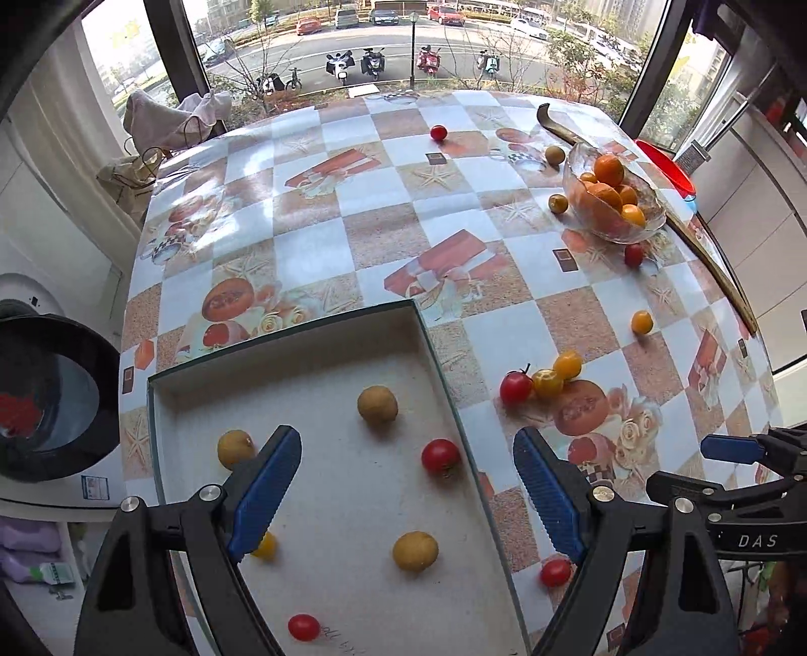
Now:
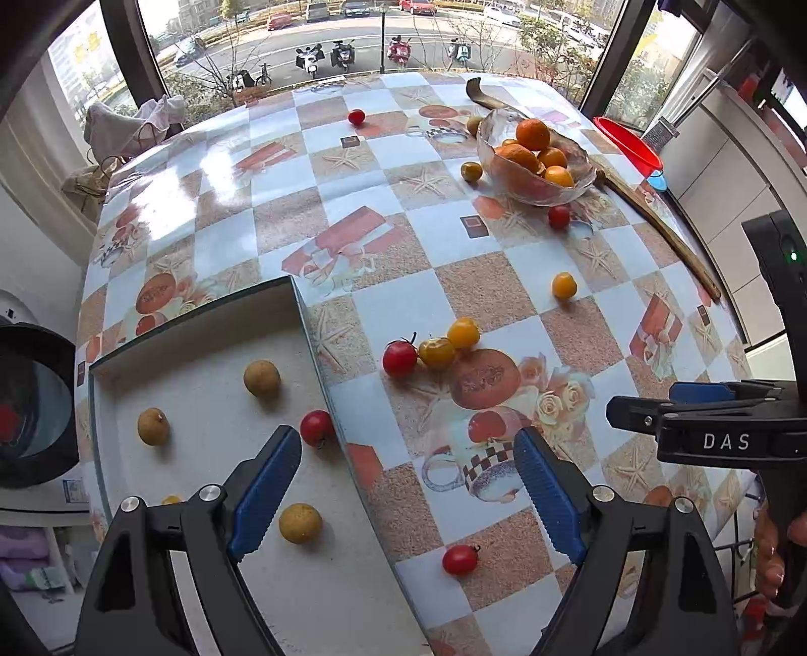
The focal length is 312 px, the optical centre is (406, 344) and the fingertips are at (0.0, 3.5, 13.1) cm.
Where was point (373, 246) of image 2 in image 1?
[478, 272]
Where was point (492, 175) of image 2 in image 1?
[577, 210]
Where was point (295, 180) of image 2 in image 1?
[386, 193]
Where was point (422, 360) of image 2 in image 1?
[535, 391]
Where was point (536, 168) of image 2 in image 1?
[620, 208]
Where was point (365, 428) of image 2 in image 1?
[480, 455]
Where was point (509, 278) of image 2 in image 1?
[597, 313]
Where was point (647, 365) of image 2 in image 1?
[700, 395]
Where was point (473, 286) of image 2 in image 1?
[569, 320]
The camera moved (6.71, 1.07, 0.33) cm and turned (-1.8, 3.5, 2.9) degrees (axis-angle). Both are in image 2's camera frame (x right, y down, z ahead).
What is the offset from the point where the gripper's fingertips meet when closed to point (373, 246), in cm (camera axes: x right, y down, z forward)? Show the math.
Same point in image 1: (478, 272)
Lens distortion: small
Without the rotation = (478, 272) rotated by (1.8, -3.5, -2.9) degrees = (455, 259)
Parallax in x = 455 - 373 = 82 px
Pixels from centre = 455 - 406 = 49 px
Depth = (focal length × move right - pixels from centre × move ahead) / parallax = (312 × 6.71 - 49 × 0.33) / 82 = (2093.52 - 16.17) / 82 = 2077.35 / 82 = 25.3 cm
Right of the camera ≈ -2.8 cm
Down from the camera ≈ -8.3 cm
From the fingertips = (right, down, depth) - fingertips = (-2.8, -8.3, 25.3) - (0.0, 3.5, 13.1) = (-2.8, -11.8, 12.2) cm
Between the fingers? no
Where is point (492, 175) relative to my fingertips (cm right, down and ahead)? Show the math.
Same point in image 1: (577, 210)
Lens distortion: too large to triangulate
Estimated depth ≈ 25.6 cm
Right of the camera ≈ 8.1 cm
Down from the camera ≈ -16.0 cm
From the fingertips = (right, down, depth) - fingertips = (8.1, -16.0, 25.6) - (0.0, 3.5, 13.1) = (8.1, -19.5, 12.5) cm
Between the fingers? no
